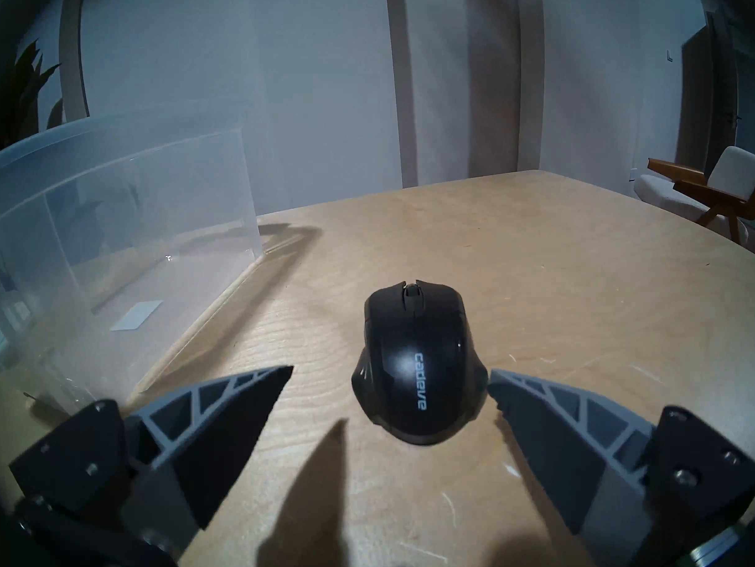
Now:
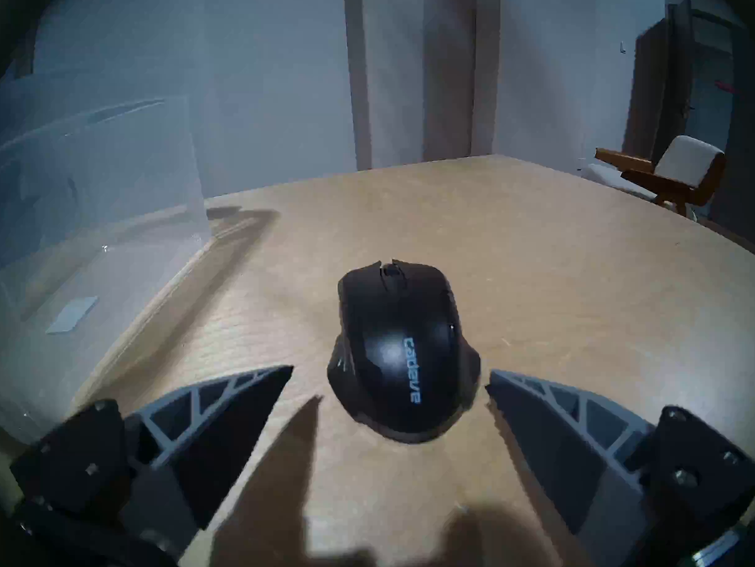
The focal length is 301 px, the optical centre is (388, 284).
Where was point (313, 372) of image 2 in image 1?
[339, 375]
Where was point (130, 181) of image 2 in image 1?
[193, 205]
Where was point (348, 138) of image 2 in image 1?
[394, 155]
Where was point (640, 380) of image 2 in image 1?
[643, 399]
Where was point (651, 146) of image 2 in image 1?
[704, 156]
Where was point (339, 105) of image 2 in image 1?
[385, 123]
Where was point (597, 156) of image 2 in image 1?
[650, 166]
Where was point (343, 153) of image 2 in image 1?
[388, 168]
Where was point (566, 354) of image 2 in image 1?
[572, 371]
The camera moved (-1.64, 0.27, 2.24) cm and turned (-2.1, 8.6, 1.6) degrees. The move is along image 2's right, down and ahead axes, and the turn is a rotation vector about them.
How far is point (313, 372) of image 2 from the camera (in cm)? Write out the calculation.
Match in image 1: (339, 375)
Lens distortion: small
Corrected for the turn = (339, 375) rotated by (2.1, -8.6, -1.6) degrees = (294, 368)
Shift in x = 294 - 313 = -19 px
Pixels from centre = 294 - 388 = -94 px
Depth = (focal length * move right - pixels from centre * move ahead) / shift = (301 * (-1.64) - (-94) * 2.24) / (-19) = (-493.64 - (-210.56)) / (-19) = -283.08 / (-19) = 14.9 cm
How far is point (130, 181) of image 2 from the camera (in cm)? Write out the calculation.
Match in image 1: (193, 205)
Lens distortion: too large to triangulate
Estimated depth ≈ 17.4 cm
